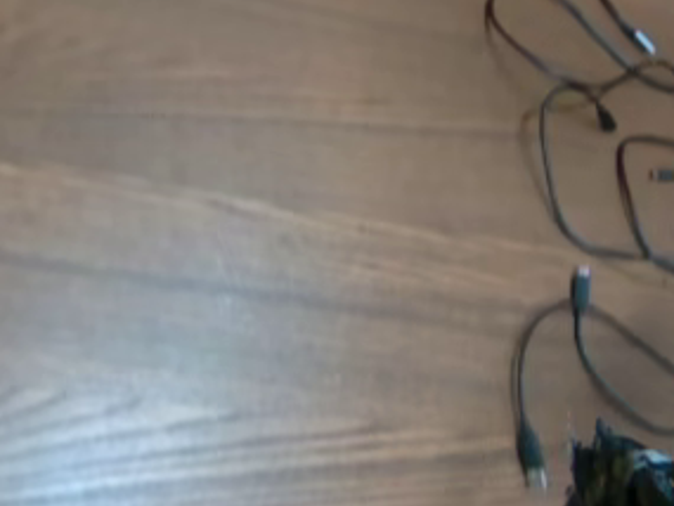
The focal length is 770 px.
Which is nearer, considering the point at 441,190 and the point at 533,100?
the point at 441,190

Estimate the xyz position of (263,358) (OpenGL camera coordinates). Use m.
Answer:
(-0.054, -0.075, -0.557)

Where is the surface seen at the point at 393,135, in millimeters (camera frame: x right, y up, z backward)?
(47, 103, -681)

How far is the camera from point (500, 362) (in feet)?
2.096

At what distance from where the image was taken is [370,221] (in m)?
0.638

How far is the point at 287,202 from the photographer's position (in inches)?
24.11

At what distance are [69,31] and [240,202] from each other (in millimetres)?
196

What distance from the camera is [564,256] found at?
70.7 centimetres

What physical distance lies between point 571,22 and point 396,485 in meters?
0.528

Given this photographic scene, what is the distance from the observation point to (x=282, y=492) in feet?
1.735

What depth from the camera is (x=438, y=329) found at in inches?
24.66

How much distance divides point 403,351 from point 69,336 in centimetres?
25.1

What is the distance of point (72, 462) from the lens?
0.478 meters

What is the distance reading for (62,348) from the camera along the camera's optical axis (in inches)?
19.67

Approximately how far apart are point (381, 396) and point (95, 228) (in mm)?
243

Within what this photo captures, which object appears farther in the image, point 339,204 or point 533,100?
point 533,100

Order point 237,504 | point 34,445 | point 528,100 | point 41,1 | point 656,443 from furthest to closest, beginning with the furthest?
point 528,100 → point 656,443 → point 41,1 → point 237,504 → point 34,445

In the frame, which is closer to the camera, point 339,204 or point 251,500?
point 251,500

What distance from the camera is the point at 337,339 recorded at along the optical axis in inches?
23.11

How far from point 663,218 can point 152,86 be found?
49.4 cm

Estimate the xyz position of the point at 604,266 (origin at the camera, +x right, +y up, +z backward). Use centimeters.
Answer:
(23.1, -1.0, -72.2)

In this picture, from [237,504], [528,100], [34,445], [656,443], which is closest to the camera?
[34,445]

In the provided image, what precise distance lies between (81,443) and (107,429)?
0.019 metres
